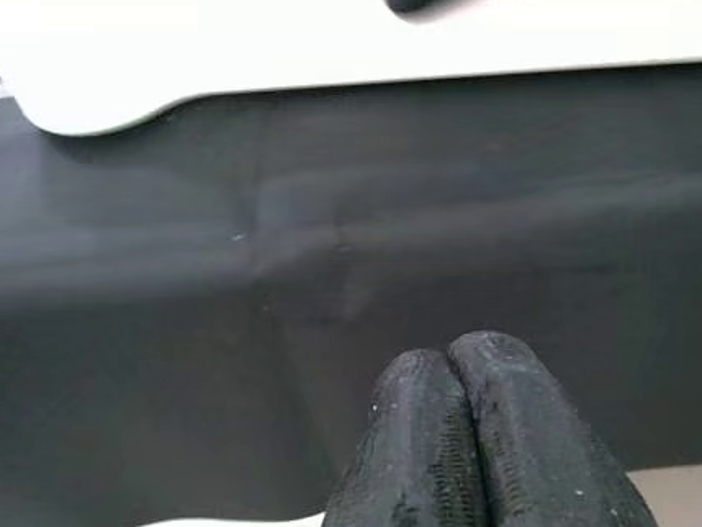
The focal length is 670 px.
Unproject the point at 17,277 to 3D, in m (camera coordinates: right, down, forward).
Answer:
(-0.096, 0.004, 0.201)

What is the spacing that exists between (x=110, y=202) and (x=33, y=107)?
0.05 meters

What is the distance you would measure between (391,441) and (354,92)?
0.18m

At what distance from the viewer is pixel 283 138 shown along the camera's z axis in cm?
21.7

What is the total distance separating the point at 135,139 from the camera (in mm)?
233

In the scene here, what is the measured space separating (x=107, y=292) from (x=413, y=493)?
162mm

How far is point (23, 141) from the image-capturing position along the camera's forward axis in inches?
9.55

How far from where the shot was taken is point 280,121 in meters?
0.22

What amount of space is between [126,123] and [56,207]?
0.127ft

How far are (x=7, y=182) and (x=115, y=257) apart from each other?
5.7cm

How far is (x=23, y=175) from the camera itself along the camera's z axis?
228 mm

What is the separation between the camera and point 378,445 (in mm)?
63

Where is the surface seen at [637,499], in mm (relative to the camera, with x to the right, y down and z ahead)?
(26, 21, 57)

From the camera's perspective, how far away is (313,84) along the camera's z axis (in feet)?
0.73

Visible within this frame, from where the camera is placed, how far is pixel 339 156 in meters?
0.21

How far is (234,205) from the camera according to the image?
20.2 cm

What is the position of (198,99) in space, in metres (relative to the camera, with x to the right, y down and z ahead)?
(-0.052, -0.056, 0.236)
